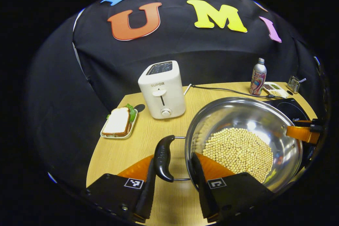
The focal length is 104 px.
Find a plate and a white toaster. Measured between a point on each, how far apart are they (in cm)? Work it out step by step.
Plate: pixel (124, 137), depth: about 27.3 cm
White toaster: pixel (162, 89), depth: about 25.9 cm
Gap in the image plane: about 19.8 cm
Depth gap = 27.3 - 25.9 = 1.4 cm
Distance = sqrt(gap in the image plane^2 + depth gap^2) = sqrt(19.8^2 + 1.4^2) = 19.8 cm
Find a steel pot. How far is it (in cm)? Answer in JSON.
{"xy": [247, 116], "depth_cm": 21.8}
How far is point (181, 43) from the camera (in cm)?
43.0
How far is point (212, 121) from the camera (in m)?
0.215
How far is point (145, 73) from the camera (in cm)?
29.2
